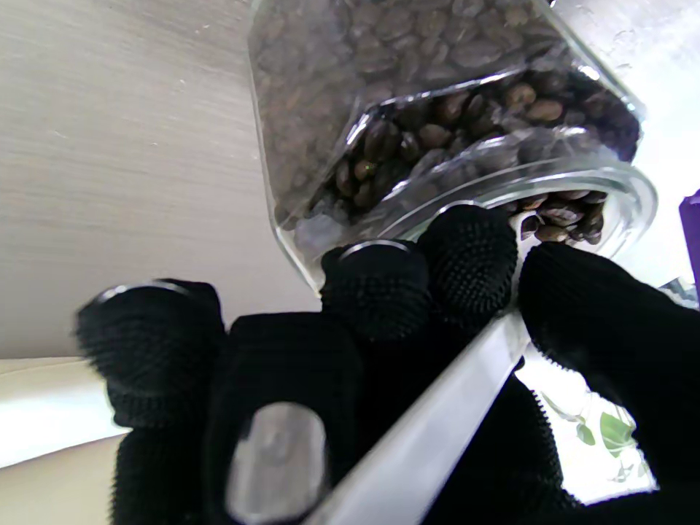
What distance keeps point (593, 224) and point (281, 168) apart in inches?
3.78

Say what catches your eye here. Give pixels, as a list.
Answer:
- white scoop (428,437)

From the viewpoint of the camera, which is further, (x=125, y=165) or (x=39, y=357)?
(x=39, y=357)

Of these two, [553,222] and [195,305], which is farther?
[553,222]

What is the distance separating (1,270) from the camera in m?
0.254

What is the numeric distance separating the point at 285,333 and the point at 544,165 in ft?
0.232

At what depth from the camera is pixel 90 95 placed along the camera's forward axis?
0.591 feet

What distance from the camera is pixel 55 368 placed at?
34.6 cm

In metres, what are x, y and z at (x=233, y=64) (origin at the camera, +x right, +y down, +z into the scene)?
(-0.053, -0.091, 0.184)

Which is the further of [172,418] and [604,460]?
[604,460]

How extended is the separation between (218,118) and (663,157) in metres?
0.375

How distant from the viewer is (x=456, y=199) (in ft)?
0.311

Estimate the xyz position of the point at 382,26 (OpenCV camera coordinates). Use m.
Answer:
(0.008, -0.061, 0.102)

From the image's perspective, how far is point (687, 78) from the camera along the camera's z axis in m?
0.268

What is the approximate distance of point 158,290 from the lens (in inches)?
2.75

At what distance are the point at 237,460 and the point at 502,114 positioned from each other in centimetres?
9.0

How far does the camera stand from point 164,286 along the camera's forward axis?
0.071 metres

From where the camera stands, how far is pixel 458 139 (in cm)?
9.6
